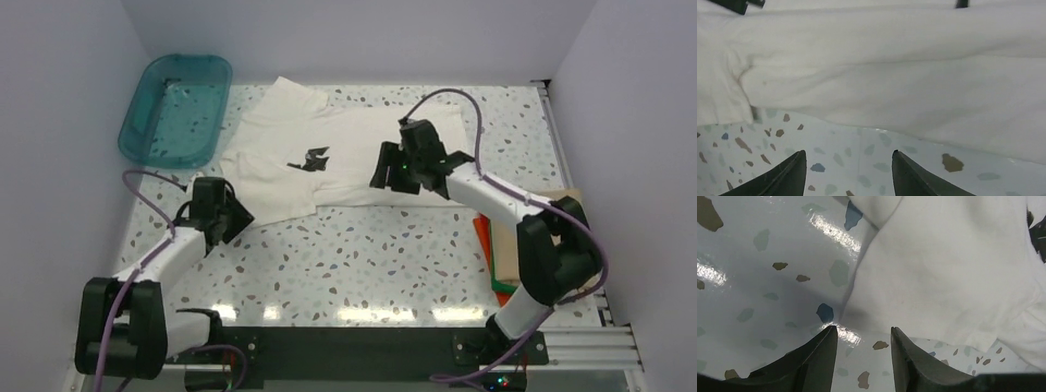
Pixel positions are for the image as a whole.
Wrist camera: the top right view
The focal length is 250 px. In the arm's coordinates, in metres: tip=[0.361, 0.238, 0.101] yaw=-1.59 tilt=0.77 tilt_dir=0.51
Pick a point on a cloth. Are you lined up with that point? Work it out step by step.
Cloth: at (883, 55)
Spot straight below the gripper: (891, 127)
Gap right in the image ≈ -0.008 m
Gap up in the image ≈ 0.063 m
Image right, in the arm's axes = (cos(yaw), sin(yaw)) = (cos(-1.59), sin(-1.59)) = (-0.019, -1.000)
Image up, in the arm's axes = (-sin(yaw), cos(yaw)) = (1.000, -0.019)
Move = gap right × image right + gap up × image up = -0.008 × (-0.019, -1.000) + 0.063 × (1.000, -0.019) = (0.063, 0.007) m
Target = tip + move = (0.361, 0.238) + (0.063, 0.007) = (0.424, 0.245) m
Distance to move = √(0.063² + 0.007²) = 0.063 m
Lined up (within 0.02 m)? 0.063 ≥ 0.02, so no
